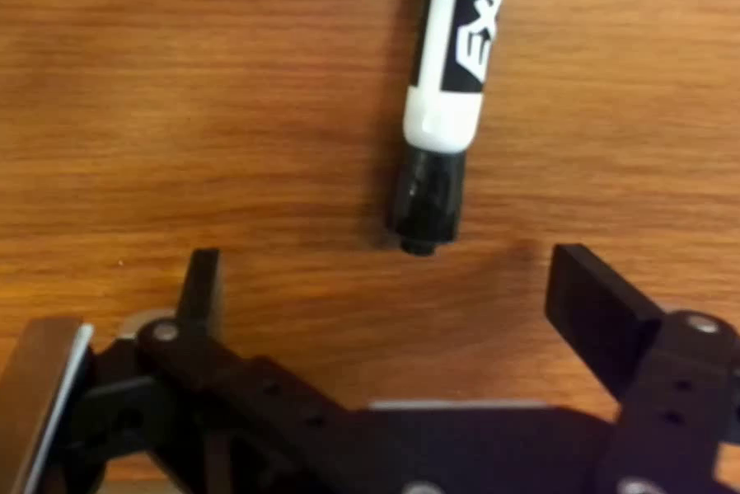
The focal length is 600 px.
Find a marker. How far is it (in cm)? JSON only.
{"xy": [451, 58], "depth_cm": 14.2}
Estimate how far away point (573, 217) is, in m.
0.167
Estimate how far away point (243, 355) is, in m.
0.180
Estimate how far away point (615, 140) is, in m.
0.160
